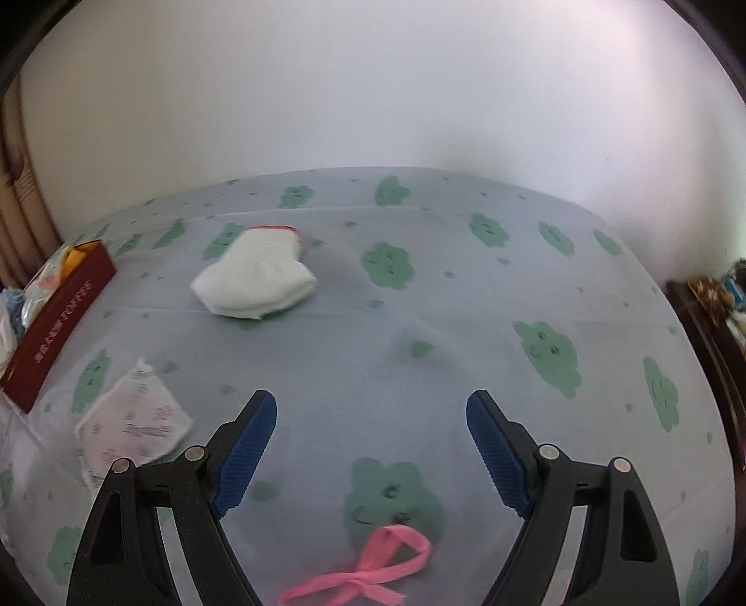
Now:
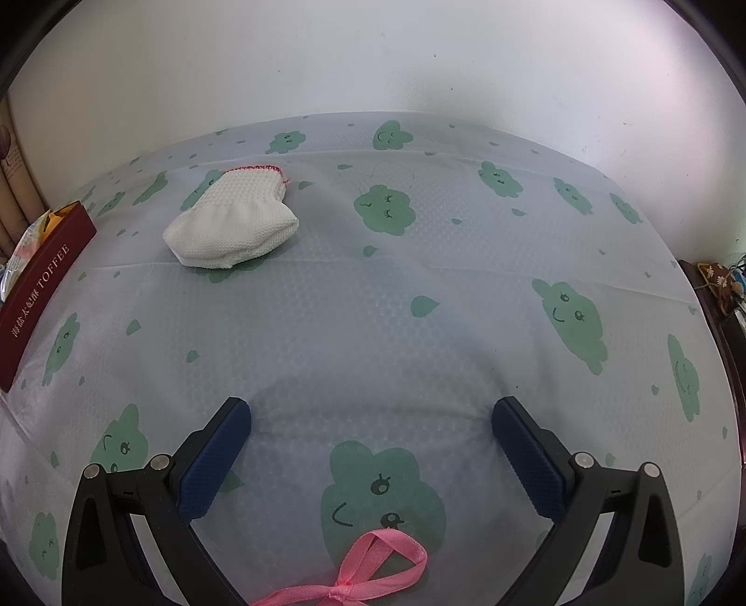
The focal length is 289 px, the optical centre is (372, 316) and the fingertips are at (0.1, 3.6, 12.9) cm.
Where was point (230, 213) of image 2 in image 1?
[257, 271]
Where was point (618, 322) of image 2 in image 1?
[592, 351]
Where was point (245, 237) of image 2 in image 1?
[270, 293]
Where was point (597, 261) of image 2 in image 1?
[575, 298]
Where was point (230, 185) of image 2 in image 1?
[253, 244]
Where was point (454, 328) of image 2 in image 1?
[446, 366]
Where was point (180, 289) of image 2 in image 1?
[212, 336]
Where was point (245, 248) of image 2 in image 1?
[271, 303]
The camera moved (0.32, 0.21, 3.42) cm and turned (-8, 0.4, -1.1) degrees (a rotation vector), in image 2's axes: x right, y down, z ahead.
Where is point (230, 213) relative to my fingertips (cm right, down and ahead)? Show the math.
Same point in image 1: (257, 271)
Lens distortion: too large to triangulate
Estimated depth ≈ 15.6 cm
Right of the camera ≈ -8.8 cm
Down from the camera ≈ -6.4 cm
From the fingertips = (right, down, depth) - fingertips = (-8.8, -6.4, 15.6) - (0.1, 3.6, 12.9) = (-8.9, -10.0, 2.7) cm
Would the fingertips close on that exact spot? no
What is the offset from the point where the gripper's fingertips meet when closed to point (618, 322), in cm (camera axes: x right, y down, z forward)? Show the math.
Same point in image 1: (592, 351)
Lens distortion: too large to triangulate
Estimated depth ≈ 14.0 cm
Right of the camera ≈ 16.5 cm
Down from the camera ≈ 0.4 cm
From the fingertips = (right, down, depth) - fingertips = (16.5, 0.4, 14.0) - (0.1, 3.6, 12.9) = (16.4, -3.2, 1.1) cm
Would the fingertips close on that exact spot? no
